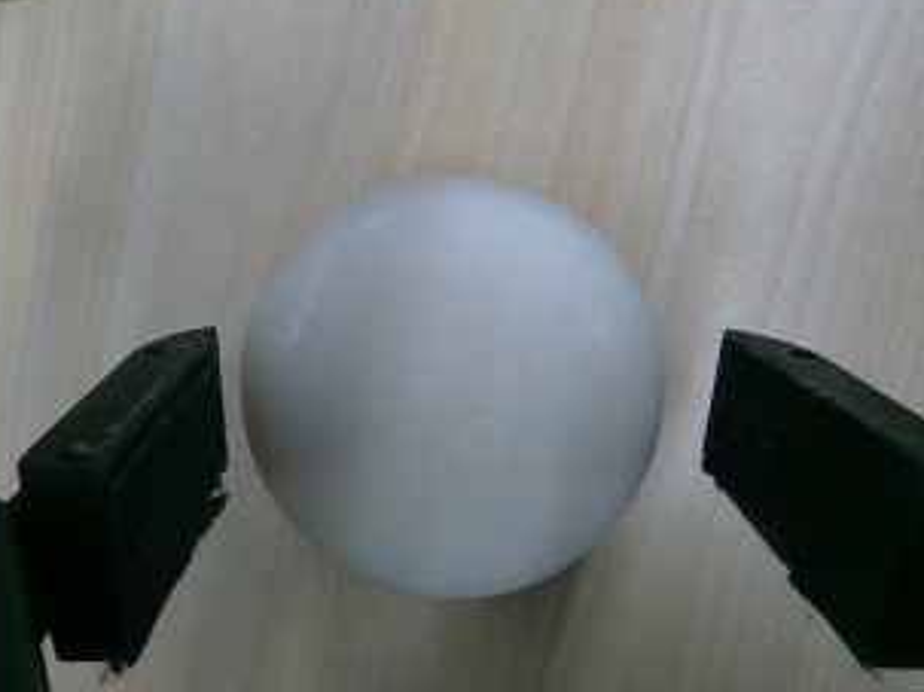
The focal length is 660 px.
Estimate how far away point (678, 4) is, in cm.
12.3
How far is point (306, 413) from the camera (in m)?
0.099
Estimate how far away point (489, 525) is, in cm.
9.8
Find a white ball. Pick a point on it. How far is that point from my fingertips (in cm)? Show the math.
Where the fingertips would meet: at (465, 370), depth: about 11.4 cm
White ball: at (455, 364), depth: about 9.6 cm
Ahead = object depth - fingertip depth = 9.6 - 11.4 = -1.8 cm
Right of the fingertips: about -0.3 cm
Down from the fingertips: about -0.2 cm
Total distance = sqrt(ahead^2 + right^2 + down^2) = sqrt((-1.8)^2 + (-0.3)^2 + (-0.2)^2) = 1.8 cm
